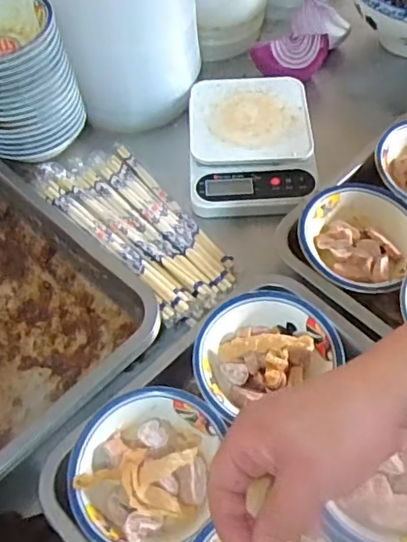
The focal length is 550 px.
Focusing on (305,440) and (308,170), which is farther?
(308,170)

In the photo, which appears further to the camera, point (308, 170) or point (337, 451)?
point (308, 170)

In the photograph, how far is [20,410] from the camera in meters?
0.50

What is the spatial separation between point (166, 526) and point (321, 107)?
54.7cm

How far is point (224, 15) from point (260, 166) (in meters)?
0.23

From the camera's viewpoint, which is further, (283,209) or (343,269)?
(283,209)

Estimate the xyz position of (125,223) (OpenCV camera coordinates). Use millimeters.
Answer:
(-82, -51, 591)

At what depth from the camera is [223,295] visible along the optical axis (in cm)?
54.1

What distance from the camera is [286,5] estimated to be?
0.81 metres

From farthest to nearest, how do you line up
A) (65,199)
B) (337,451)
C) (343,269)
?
(65,199)
(343,269)
(337,451)

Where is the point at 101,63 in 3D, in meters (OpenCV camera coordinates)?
(-0.117, -0.240, 0.639)

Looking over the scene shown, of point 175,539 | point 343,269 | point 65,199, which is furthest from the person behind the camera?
point 65,199

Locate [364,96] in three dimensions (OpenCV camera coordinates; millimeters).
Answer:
(221, -240, 744)

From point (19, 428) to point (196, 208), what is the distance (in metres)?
0.29

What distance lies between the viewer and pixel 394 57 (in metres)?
0.74

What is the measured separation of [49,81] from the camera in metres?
0.58

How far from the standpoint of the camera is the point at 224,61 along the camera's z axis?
0.75 meters

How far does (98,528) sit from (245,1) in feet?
2.08

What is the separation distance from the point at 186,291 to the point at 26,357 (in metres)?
0.16

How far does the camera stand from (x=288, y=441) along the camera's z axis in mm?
308

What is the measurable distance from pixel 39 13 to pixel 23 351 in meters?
0.35

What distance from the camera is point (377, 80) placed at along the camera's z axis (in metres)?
0.75

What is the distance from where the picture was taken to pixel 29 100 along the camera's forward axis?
59.1 cm
